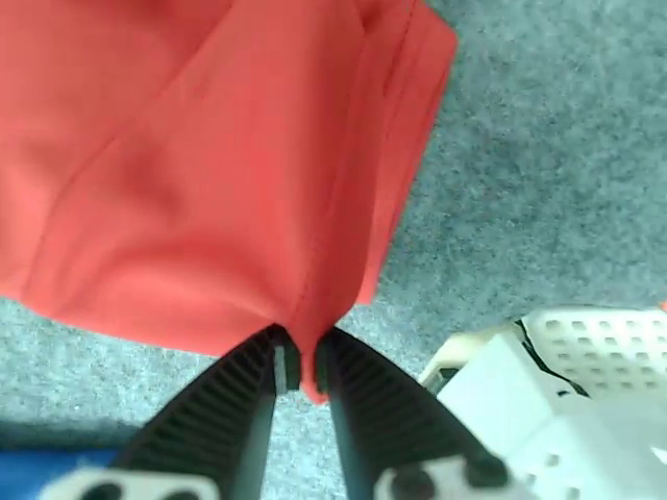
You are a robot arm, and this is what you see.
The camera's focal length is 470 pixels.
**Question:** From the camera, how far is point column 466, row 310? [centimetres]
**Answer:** In this image, the depth of point column 466, row 310 is roughly 19.3 cm.

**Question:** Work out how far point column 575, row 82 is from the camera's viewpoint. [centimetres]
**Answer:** The camera sees point column 575, row 82 at a depth of 16.4 cm.

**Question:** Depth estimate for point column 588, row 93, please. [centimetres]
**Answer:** Point column 588, row 93 is at a depth of 16.5 cm.

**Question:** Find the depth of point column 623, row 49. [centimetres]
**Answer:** Point column 623, row 49 lies at roughly 16.0 cm from the camera.

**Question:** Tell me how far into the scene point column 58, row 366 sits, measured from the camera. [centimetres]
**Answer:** The camera is separated from point column 58, row 366 by 20.5 cm.

